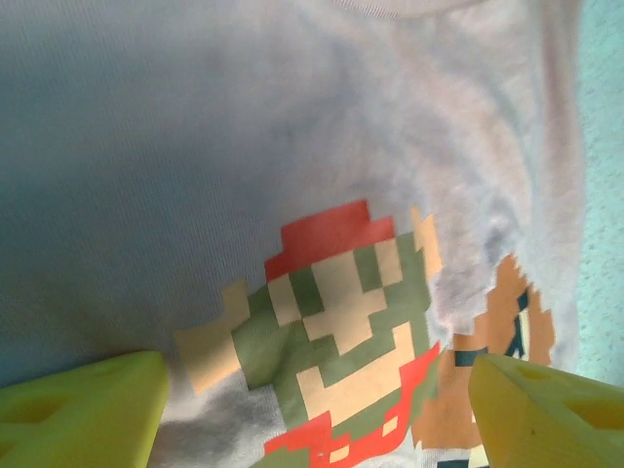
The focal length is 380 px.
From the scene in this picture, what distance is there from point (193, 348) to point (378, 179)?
0.071 meters

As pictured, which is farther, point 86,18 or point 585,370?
point 585,370

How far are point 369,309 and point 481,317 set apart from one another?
0.066 m

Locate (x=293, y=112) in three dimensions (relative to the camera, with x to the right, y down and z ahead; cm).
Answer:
(-0.5, -3.3, 10.3)

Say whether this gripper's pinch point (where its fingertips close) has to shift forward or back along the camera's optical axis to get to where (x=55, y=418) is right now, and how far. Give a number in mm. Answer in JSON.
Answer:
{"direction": "back", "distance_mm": 31}

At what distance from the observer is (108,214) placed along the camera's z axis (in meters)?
0.080

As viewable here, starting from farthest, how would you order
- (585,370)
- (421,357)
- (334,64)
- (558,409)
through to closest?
(585,370), (421,357), (334,64), (558,409)

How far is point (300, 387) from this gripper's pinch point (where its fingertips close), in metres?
0.016

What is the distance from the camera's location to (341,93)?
112 mm

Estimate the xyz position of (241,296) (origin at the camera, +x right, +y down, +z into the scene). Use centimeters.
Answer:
(-1.8, 1.6, 9.6)

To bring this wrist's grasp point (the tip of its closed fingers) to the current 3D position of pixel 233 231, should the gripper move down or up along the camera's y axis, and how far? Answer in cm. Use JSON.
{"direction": "up", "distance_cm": 3.5}

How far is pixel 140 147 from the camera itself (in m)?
0.083

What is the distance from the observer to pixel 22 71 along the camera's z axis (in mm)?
72

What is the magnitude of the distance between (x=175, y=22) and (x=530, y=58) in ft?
0.518

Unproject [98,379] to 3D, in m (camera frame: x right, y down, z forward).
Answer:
(-0.042, 0.029, 0.075)

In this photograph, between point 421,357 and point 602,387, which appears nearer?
point 602,387

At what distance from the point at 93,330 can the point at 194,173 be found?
41mm

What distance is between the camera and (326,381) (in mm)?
110

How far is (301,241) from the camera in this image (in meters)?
0.104

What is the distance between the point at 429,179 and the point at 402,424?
0.289 feet

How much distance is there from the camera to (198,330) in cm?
9.1

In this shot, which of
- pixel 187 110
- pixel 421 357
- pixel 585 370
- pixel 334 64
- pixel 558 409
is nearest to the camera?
pixel 558 409

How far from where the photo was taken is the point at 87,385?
0.073 metres

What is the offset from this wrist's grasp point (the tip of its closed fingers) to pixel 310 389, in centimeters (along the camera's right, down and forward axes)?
(-0.2, 1.0, 1.4)

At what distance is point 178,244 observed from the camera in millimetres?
87

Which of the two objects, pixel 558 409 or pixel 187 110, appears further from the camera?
pixel 187 110

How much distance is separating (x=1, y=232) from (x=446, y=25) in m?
0.148
